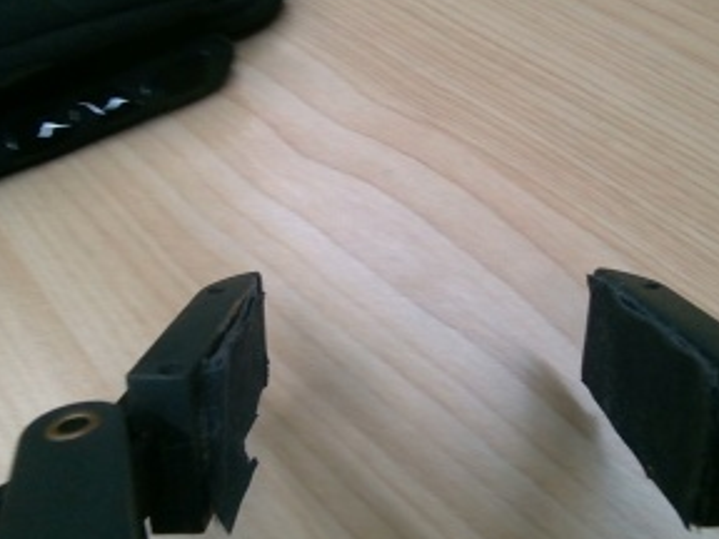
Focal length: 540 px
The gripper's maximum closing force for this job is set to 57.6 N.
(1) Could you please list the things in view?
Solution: Two gripper fingers, a wood-grain surface, a black object
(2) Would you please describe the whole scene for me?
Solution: Two dark gripper fingers with worn-looking pads reach in from the lower corners over a light wood-grain surface. In the upper left, part of a black object with a shiny strip and a few bright marks or reflections is visible. The rest of the surface in view is bare.
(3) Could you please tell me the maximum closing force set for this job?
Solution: The maximum closing force is set to 57.6 N.
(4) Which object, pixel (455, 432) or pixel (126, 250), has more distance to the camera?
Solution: pixel (126, 250)
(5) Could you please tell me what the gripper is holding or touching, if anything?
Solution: The gripper isn't holding anything; there is only empty space between its fingers.
